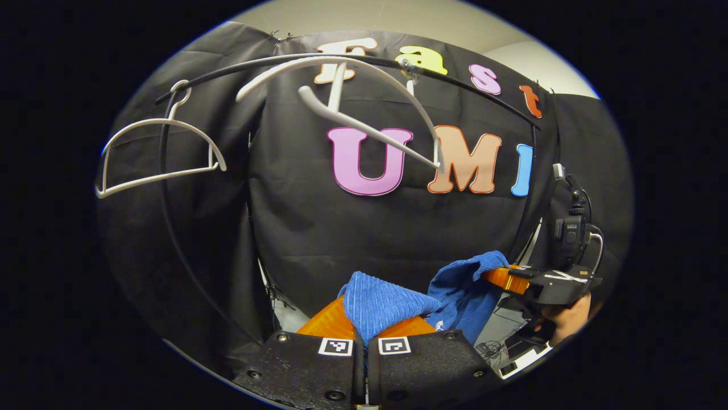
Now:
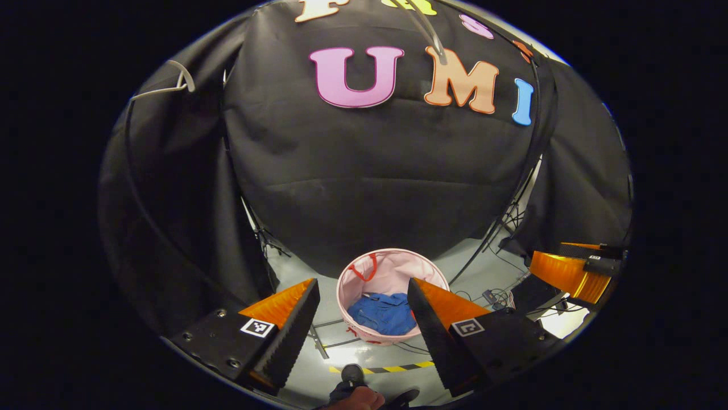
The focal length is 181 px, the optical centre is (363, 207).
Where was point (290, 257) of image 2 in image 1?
[294, 310]
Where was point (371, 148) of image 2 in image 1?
[378, 233]
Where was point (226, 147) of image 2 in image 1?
[249, 213]
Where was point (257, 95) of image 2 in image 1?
[280, 172]
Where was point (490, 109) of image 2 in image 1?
[490, 188]
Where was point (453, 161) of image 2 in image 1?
[452, 241]
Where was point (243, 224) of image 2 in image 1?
[257, 280]
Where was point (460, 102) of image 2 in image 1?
[461, 187]
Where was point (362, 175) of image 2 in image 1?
[368, 254]
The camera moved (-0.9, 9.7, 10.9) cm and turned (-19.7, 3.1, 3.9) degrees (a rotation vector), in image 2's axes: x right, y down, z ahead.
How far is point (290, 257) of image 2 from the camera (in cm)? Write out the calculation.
Match in image 1: (294, 310)
Lens distortion: too large to triangulate
Estimated depth ≈ 118.4 cm
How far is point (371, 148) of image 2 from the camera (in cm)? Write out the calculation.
Match in image 1: (378, 233)
Lens distortion: too large to triangulate
Estimated depth ≈ 60.9 cm
